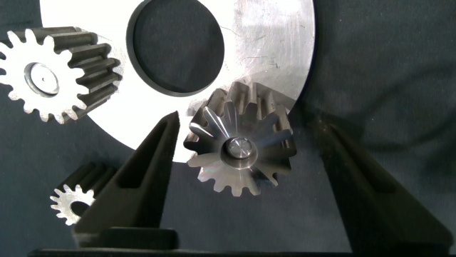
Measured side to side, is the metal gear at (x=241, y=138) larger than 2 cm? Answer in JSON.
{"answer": true}

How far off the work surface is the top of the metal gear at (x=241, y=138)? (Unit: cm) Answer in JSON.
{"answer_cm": 4.0}

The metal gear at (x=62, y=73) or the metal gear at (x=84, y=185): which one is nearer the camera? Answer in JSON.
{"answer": "metal gear at (x=62, y=73)"}

